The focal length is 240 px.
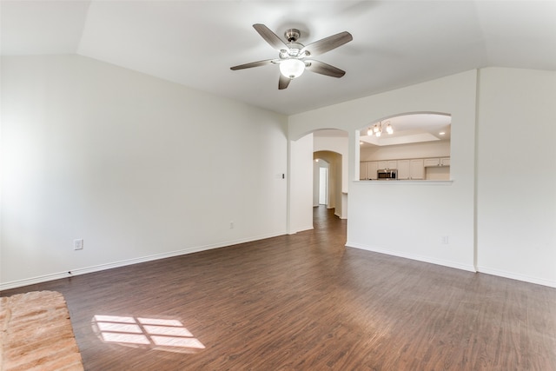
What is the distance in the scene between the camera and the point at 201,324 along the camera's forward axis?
2027mm

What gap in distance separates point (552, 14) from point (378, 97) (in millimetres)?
2289

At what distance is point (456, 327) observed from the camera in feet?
6.53

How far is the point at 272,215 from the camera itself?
540 centimetres

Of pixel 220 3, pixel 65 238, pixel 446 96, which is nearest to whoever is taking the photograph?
pixel 220 3

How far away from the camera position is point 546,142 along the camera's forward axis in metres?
2.87

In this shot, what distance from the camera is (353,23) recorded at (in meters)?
2.32

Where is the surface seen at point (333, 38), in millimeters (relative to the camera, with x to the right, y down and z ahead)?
(475, -1264, 2041)

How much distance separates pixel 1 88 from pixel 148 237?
2376 millimetres

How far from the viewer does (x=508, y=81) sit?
308cm

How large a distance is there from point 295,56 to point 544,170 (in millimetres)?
3295

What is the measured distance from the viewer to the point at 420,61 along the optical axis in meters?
3.04

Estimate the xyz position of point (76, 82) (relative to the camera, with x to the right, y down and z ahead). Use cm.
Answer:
(-256, -131, 302)

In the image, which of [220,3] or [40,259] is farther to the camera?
[40,259]

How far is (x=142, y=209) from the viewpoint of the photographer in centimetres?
355

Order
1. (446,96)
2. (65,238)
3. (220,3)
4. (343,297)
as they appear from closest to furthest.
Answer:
(220,3)
(343,297)
(65,238)
(446,96)

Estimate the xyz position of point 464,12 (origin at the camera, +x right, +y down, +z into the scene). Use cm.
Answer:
(167, -155, 213)

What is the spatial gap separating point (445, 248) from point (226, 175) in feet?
12.5

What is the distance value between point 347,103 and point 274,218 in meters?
2.88

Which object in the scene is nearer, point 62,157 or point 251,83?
point 62,157

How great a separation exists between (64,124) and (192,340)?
300 cm

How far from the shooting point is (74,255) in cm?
302
